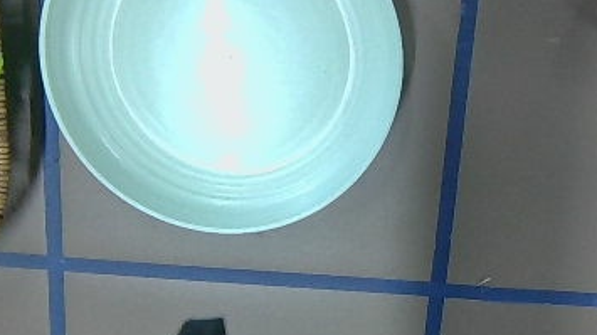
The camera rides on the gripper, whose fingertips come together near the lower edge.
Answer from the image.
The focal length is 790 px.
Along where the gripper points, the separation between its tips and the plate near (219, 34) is 29.6 cm.
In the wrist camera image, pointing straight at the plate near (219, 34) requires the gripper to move up.
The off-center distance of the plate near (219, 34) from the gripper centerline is 12.4 cm left.
